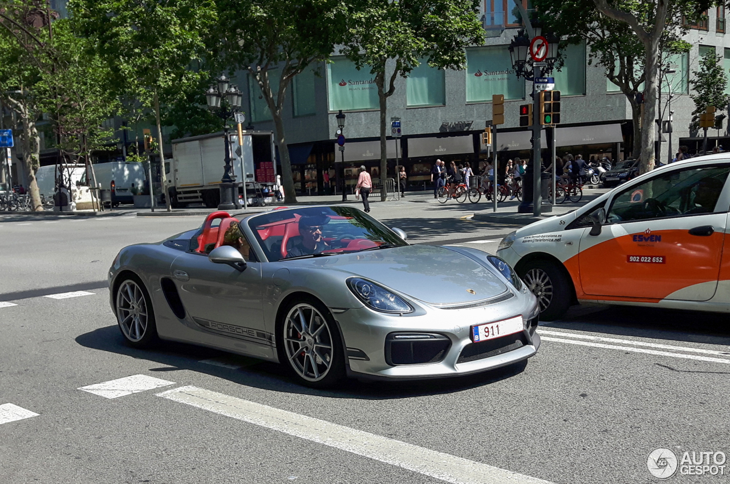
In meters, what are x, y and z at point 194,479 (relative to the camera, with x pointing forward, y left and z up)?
(3.59, 0.81, -1.14)

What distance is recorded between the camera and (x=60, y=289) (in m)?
10.8

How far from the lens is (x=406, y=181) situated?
4594cm

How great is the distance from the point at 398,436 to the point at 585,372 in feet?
5.98

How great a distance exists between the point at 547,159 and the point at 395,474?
4449cm

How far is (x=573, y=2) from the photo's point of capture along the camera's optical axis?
1196 inches

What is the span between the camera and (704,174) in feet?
20.0

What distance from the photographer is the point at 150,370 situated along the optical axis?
588cm

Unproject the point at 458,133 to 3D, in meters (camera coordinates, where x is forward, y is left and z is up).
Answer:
(45.66, -5.67, 6.59)

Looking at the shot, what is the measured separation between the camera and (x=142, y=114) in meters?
44.8

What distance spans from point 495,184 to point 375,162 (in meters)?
23.6

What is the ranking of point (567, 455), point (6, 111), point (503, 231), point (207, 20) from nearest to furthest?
1. point (567, 455)
2. point (503, 231)
3. point (207, 20)
4. point (6, 111)

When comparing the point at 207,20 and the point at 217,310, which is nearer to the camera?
the point at 217,310

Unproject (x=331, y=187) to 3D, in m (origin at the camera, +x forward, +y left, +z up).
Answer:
(47.03, 2.13, 3.39)

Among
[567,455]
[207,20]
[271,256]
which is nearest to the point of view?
[567,455]

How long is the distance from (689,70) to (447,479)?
5094cm

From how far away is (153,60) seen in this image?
30391mm

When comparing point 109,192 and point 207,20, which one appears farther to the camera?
point 109,192

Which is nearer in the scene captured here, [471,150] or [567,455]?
[567,455]

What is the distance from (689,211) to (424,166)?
40022 mm

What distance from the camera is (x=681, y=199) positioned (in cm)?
619

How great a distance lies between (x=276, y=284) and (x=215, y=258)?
1.88 feet

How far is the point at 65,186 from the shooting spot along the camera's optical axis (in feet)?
125
